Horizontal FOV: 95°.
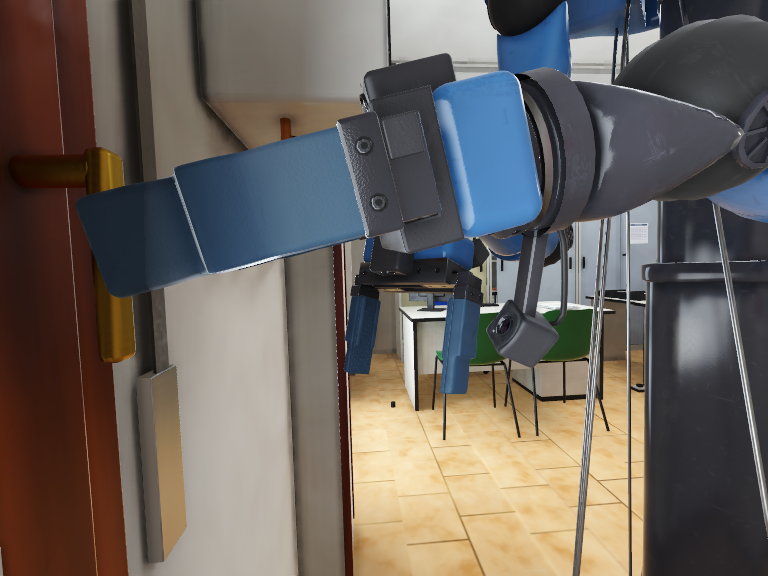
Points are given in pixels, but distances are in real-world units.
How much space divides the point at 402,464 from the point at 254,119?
6.205ft

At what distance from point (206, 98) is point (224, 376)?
423 mm

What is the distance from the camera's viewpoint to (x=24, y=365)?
195mm

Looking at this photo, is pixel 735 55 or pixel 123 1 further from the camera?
pixel 123 1

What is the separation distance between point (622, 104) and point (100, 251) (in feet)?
0.570

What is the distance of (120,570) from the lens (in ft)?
0.943

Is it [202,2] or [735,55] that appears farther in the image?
[202,2]

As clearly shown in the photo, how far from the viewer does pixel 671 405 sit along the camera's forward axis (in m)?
0.568

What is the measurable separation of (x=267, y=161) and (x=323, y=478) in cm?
122.5

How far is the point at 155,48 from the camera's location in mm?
403

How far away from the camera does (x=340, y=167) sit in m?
0.094

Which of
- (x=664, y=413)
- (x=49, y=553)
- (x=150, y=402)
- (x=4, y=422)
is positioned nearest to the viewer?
(x=4, y=422)

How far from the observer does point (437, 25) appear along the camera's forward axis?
2.697m

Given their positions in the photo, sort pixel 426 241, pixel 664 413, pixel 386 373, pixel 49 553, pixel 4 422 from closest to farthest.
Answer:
1. pixel 426 241
2. pixel 4 422
3. pixel 49 553
4. pixel 664 413
5. pixel 386 373

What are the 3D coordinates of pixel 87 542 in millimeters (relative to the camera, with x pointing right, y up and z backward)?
(-197, -169, -235)

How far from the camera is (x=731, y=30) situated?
133 mm

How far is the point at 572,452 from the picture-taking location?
2033 millimetres

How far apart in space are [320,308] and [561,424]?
208.6 cm

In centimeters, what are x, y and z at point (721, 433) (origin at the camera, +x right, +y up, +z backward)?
(50.5, -21.8, -53.0)

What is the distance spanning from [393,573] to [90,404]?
1.393 m

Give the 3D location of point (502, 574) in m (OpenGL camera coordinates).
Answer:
(0.417, -1.009, -1.247)

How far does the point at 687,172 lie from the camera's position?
0.446ft

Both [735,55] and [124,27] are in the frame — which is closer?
[735,55]
